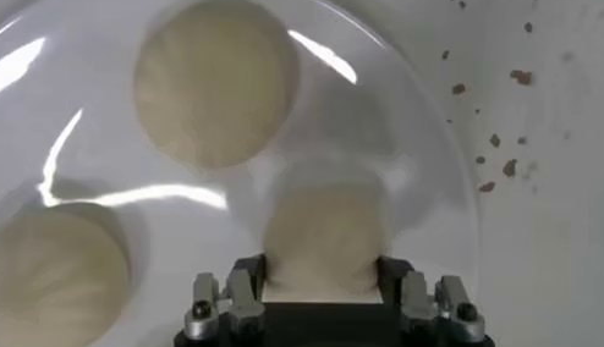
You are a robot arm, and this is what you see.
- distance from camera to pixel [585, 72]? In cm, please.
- About 25.0 cm from the camera.
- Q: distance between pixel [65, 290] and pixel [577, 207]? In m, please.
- I'd say 0.325 m.
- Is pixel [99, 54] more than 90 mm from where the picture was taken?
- yes
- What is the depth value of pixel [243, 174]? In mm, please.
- That's 238 mm.
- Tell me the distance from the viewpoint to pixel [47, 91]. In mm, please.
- Looks like 216 mm.
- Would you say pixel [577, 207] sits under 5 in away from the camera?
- no
